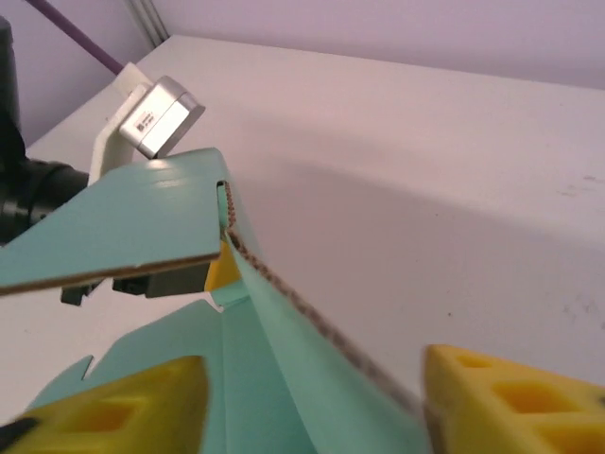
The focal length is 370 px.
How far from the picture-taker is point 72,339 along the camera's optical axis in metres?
0.34

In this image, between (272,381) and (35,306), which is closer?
(272,381)

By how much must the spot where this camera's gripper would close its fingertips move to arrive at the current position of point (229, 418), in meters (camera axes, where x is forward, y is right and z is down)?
(0.168, -0.055, 0.101)

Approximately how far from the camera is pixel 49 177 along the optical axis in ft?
0.70

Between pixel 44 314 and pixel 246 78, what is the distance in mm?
410

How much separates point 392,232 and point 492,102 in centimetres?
21.5

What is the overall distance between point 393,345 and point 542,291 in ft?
0.41

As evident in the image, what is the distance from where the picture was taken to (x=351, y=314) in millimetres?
313

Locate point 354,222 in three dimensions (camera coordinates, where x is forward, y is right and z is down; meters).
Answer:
(0.370, 0.050, -0.004)

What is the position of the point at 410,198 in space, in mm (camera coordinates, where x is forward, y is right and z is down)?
(373, 107, -28)

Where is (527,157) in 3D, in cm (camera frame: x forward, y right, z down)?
(37.1, 22.7, -7.0)

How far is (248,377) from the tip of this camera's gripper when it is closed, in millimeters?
206

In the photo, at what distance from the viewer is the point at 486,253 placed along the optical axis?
1.051 ft

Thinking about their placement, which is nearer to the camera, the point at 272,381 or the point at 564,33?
the point at 272,381

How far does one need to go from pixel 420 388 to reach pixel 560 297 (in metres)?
0.13

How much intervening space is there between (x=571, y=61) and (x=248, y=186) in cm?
38.0

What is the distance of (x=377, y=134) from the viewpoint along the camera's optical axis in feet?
1.44

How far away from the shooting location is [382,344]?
293 millimetres

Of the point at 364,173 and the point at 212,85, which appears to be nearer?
the point at 364,173

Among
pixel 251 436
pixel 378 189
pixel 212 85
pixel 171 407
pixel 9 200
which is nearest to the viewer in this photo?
pixel 171 407

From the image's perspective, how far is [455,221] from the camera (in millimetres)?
346

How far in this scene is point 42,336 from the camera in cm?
34.8

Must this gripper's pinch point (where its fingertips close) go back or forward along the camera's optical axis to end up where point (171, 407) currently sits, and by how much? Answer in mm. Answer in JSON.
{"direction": "back", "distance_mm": 20}

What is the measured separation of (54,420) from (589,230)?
0.38 meters

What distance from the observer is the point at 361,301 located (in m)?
0.32

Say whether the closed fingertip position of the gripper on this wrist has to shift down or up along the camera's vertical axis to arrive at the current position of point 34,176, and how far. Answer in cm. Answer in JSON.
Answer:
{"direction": "up", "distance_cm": 6.4}

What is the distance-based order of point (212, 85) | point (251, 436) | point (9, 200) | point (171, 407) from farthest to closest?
point (212, 85) > point (251, 436) > point (9, 200) > point (171, 407)
